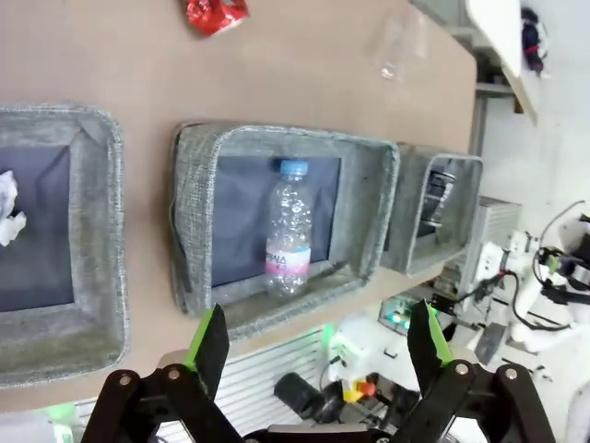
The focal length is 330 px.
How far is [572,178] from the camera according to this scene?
2.366m

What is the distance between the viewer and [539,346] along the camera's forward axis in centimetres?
127.6

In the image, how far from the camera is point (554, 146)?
2462mm

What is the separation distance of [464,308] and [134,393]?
1918 millimetres

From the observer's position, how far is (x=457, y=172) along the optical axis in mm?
711

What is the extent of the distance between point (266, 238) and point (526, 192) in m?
3.280

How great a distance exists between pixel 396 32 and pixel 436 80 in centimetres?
16.8

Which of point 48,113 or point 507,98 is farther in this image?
point 507,98

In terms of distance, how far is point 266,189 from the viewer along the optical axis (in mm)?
403

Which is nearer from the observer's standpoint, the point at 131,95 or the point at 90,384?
the point at 131,95

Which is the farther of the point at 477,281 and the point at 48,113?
the point at 477,281

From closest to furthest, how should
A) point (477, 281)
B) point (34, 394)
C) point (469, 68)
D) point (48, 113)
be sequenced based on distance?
point (48, 113)
point (34, 394)
point (469, 68)
point (477, 281)

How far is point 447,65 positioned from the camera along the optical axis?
2.046 ft

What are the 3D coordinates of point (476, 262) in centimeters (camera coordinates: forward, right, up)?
(159.0, 93.5, -18.8)

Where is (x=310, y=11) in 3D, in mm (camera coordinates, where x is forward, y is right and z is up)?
(373, 15, 281)

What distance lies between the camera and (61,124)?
0.735 feet

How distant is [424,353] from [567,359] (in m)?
3.760

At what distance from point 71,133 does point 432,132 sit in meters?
0.637

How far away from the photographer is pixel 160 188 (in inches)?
12.68

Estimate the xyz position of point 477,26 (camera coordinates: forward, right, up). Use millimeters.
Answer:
(737, 513, 575)

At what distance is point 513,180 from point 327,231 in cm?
319.1

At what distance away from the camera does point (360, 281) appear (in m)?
0.488

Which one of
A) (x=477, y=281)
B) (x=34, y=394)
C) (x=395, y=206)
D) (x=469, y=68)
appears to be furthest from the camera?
(x=477, y=281)
